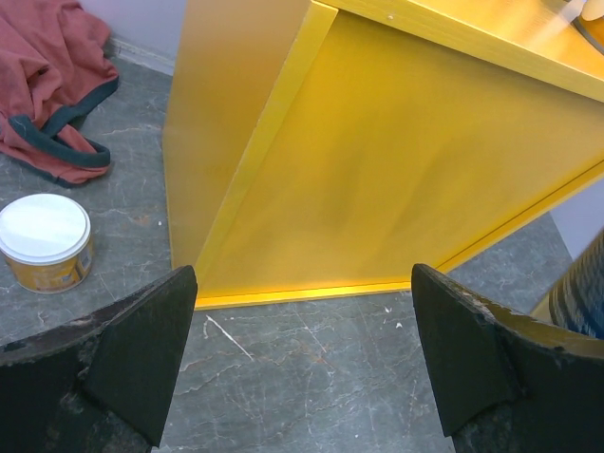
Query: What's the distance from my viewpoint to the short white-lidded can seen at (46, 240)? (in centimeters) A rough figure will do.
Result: Approx. 30 cm.
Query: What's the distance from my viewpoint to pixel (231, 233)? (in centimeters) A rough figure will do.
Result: Approx. 28 cm.
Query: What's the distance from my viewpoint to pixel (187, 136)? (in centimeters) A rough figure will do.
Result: Approx. 34 cm.
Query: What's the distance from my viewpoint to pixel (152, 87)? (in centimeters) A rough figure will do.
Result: Approx. 54 cm.
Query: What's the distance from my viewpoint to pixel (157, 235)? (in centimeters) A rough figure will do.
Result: Approx. 42 cm.
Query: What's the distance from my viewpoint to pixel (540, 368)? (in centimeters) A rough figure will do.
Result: Approx. 7 cm.
